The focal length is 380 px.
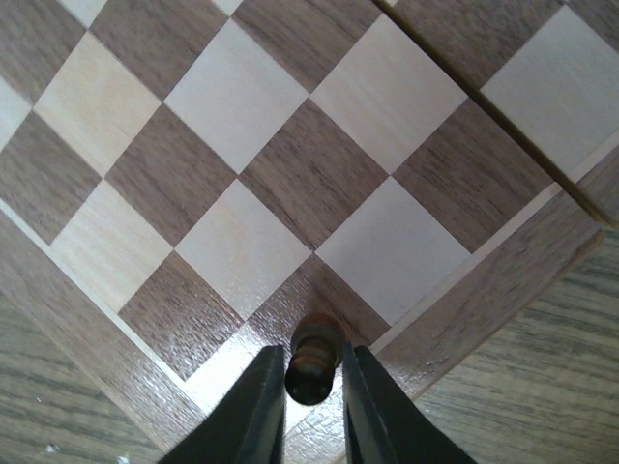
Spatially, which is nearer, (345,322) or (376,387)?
(376,387)

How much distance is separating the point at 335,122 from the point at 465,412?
0.363ft

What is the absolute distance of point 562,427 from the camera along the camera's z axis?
0.425ft

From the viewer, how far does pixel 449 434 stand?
0.135 meters

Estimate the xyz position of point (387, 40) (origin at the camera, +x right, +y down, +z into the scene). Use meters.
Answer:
(0.021, -0.050, 0.097)

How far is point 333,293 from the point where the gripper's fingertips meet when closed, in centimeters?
2.2

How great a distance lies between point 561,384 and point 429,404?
0.146 feet

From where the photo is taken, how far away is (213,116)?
10.6 cm

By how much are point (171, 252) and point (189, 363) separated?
0.036 m

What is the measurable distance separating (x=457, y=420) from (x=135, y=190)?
13.4cm

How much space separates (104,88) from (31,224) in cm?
5.0

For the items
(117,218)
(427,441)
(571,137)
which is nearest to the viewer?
(427,441)

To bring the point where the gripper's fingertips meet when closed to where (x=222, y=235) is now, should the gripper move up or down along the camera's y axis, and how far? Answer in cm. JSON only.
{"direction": "up", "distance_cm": 3.3}

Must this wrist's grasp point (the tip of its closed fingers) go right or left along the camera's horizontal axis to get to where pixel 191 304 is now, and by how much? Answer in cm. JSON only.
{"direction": "left", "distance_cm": 3.7}

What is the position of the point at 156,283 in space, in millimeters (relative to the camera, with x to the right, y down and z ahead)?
(-47, 16, 116)

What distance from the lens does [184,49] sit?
105mm

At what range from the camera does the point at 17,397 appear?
15.9 centimetres

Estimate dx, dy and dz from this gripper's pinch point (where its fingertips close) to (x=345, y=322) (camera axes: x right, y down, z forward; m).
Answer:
(0.009, -0.008, 0.014)

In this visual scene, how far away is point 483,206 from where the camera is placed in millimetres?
99

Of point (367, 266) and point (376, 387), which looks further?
point (367, 266)

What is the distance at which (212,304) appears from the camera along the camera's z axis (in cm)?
11.4

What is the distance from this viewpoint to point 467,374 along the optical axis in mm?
132

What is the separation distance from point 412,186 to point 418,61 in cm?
3.2

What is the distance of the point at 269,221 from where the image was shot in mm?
108

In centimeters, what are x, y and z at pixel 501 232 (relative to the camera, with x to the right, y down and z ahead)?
(5.1, 0.0, 9.9)

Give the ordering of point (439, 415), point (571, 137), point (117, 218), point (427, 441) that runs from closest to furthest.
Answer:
point (427, 441), point (571, 137), point (117, 218), point (439, 415)

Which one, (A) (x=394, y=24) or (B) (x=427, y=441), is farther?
(A) (x=394, y=24)
